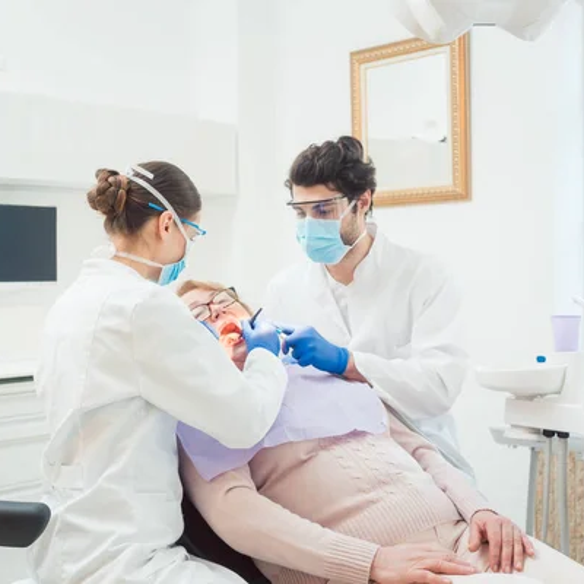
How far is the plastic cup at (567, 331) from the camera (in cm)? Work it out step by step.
Opposite edges: (566, 315), (566, 352)
Real size: about 9.9 cm
Apparent size = 352 - 315 = 37 px
Focal length: about 790 px
Depth = focal length * real size / apparent size = 790 * 9.9 / 37 = 211.4 cm
